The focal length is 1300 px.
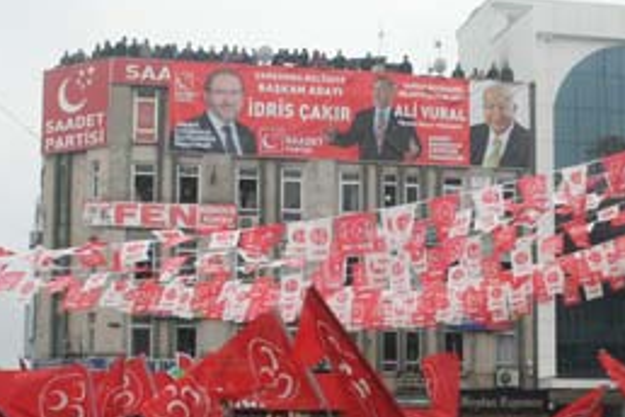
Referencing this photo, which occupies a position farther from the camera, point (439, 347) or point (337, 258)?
point (439, 347)

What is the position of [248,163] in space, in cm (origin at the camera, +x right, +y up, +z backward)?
(-240, 167, -4952)

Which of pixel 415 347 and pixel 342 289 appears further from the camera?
pixel 415 347

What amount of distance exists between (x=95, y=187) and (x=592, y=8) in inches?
858

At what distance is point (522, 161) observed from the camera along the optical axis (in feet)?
169

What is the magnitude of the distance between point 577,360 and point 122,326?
1832 cm

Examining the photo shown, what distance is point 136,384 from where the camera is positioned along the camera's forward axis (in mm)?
12528

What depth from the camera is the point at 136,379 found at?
41.3ft

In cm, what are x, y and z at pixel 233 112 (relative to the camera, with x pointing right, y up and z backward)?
(-289, 353, -4887)

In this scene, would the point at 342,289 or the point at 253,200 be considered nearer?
the point at 342,289

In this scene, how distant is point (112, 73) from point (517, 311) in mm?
28626

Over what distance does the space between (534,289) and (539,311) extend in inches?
1208

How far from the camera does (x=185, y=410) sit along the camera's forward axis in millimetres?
11835

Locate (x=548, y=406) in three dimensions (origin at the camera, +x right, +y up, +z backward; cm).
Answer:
(914, -763, -4946)

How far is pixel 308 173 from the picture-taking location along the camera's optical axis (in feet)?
164

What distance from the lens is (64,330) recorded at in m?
46.8

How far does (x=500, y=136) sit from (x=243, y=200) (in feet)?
34.3

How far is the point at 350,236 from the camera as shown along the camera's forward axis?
19.3 meters

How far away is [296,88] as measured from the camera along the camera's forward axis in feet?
163

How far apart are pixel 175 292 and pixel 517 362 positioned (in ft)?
103

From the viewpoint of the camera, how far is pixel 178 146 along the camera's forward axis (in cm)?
4858
